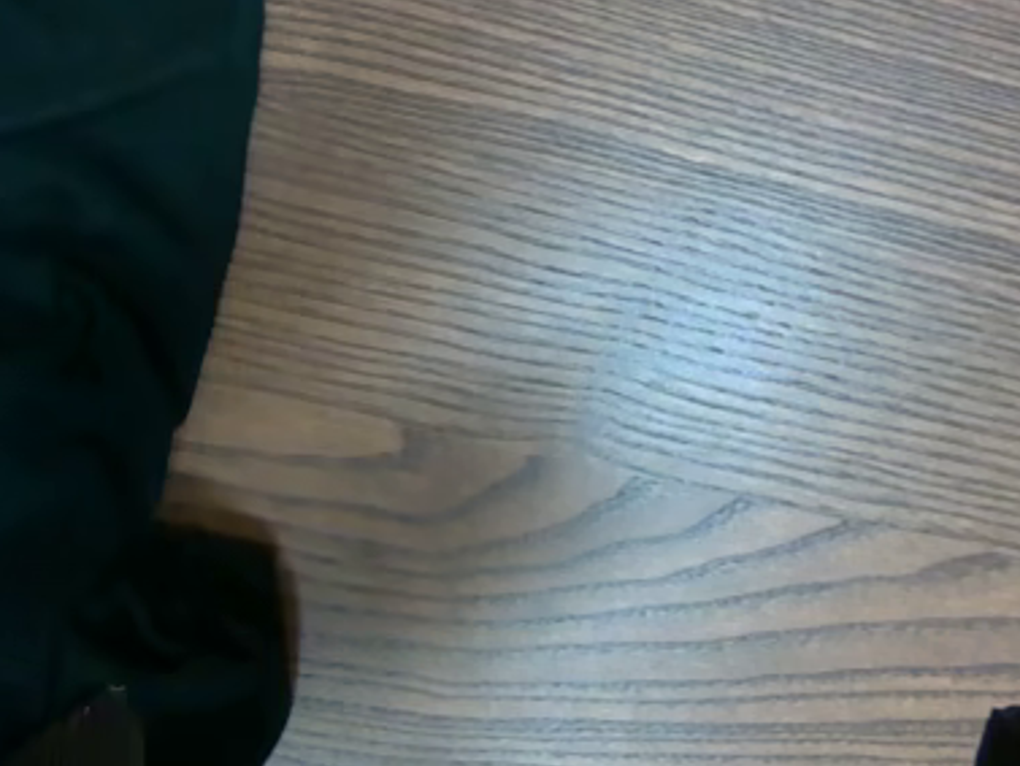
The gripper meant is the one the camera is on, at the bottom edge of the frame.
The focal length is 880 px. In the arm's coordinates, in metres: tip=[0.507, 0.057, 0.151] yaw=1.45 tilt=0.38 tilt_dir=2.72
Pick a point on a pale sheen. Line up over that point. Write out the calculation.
Pale sheen: pixel (710, 369)
Going straight down, the gripper lands at: (495, 493)
Offset right in the picture ≈ 0.061 m
Offset up in the picture ≈ 0.036 m
Picture right, in the arm's axes = (cos(yaw), sin(yaw)) = (cos(1.45), sin(1.45)) = (0.121, 0.993)
Picture up, in the arm's axes = (-sin(yaw), cos(yaw)) = (-0.993, 0.121)
Move = offset right × picture right + offset up × picture up = 0.061 × (0.121, 0.993) + 0.036 × (-0.993, 0.121) = (-0.028, 0.065) m
Goal = tip + move = (0.507, 0.057) + (-0.028, 0.065) = (0.479, 0.122) m
Distance to move = √((-0.028)² + 0.065²) = 0.071 m
Lined up already (within 0.02 m)? 0.071 ≥ 0.02, so no
